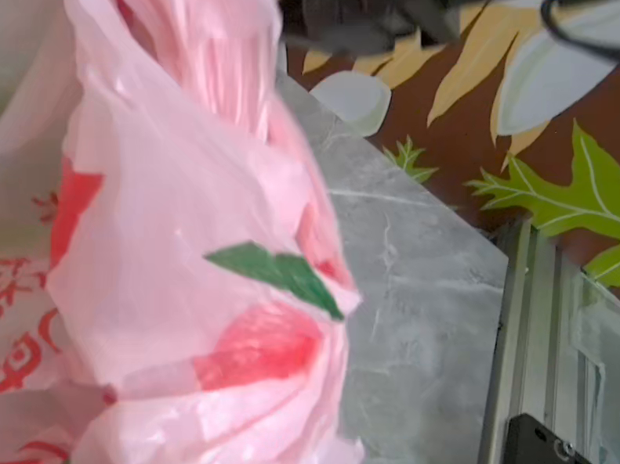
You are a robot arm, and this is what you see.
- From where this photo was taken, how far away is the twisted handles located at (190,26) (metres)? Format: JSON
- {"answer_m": 0.123}
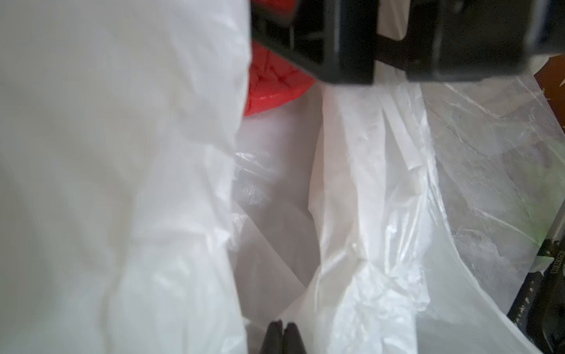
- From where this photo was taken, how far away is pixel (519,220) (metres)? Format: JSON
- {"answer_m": 0.266}
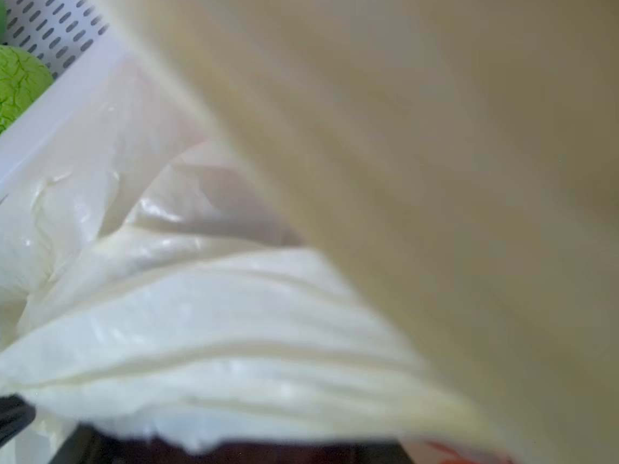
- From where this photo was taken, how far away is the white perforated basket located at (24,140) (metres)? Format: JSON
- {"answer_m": 0.102}
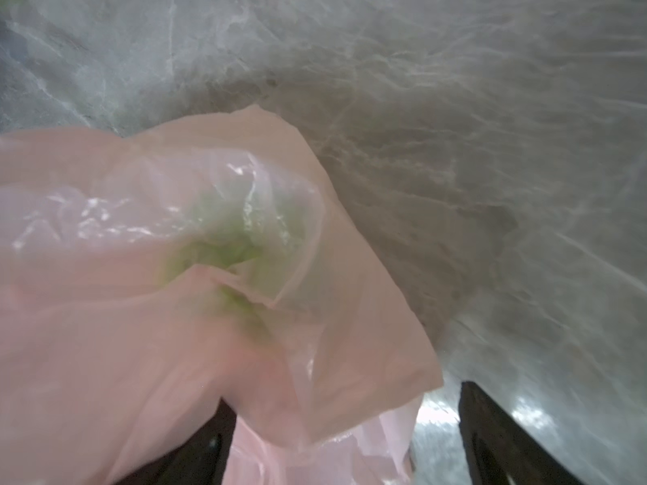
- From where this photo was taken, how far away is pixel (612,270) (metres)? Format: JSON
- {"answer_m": 0.096}
